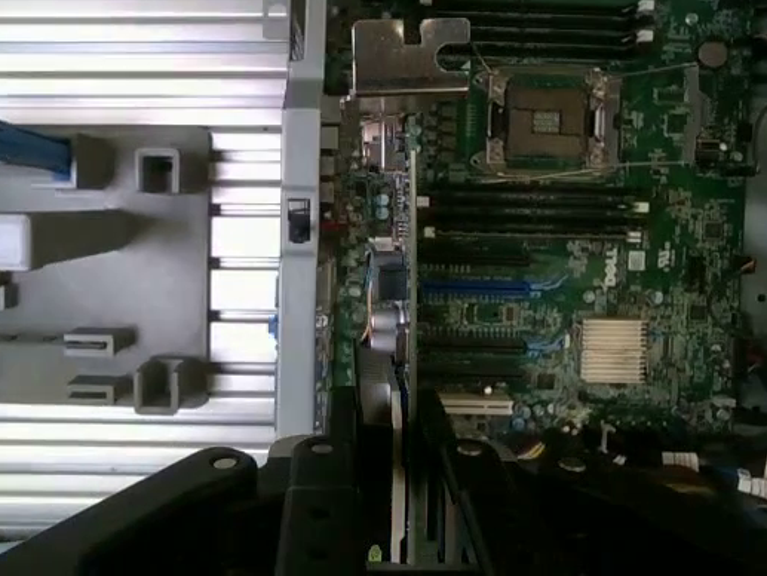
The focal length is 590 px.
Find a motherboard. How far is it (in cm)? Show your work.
Position in the image: (579, 193)
Edges: (334, 207), (742, 219)
Size in pixels = sqrt((742 - 334)^2 + (219 - 207)^2) = 408 px
Actual size ≈ 28.3 cm
Depth = focal length * actual size / size in pixels = 590 * 28.3 / 408 = 40.9 cm
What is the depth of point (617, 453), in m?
0.399
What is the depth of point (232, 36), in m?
0.425
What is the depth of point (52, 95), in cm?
43.1
